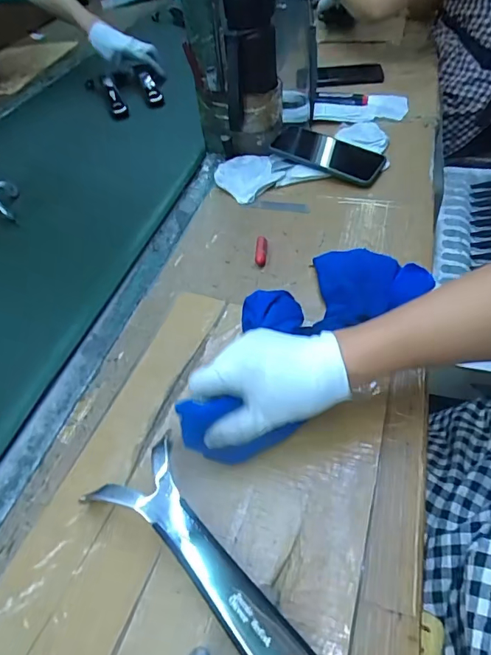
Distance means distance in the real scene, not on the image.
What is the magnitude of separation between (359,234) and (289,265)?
10.4cm

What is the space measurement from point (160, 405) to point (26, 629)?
7.47 inches

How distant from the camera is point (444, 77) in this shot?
94.9 centimetres

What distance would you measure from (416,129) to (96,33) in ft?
2.297

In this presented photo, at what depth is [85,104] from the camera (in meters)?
0.956

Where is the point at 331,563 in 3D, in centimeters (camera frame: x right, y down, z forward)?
(6.1, 16.8, 31.8)

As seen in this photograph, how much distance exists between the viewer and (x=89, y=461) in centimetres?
37.9

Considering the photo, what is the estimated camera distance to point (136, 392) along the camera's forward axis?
42.5cm

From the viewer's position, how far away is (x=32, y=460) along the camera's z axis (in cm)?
39.0

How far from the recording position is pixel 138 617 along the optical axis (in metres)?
0.305

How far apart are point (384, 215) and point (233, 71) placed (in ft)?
0.937

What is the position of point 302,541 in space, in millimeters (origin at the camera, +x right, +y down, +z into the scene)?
(42, 156, 328)

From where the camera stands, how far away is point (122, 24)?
152.9cm

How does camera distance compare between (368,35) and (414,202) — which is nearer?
(414,202)

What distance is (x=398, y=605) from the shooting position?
30.0 centimetres

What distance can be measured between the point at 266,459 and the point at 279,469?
0.013m

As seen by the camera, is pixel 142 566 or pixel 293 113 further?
pixel 293 113

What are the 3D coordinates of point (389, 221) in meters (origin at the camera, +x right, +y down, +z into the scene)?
(0.189, -0.139, 0.588)

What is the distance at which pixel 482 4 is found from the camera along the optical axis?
2.864 feet

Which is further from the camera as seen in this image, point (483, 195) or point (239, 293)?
point (483, 195)

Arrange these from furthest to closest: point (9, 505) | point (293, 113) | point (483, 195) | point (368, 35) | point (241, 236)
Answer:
point (368, 35), point (483, 195), point (293, 113), point (241, 236), point (9, 505)

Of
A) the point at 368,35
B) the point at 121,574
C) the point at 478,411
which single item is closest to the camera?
the point at 121,574

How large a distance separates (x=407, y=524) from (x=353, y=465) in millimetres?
57
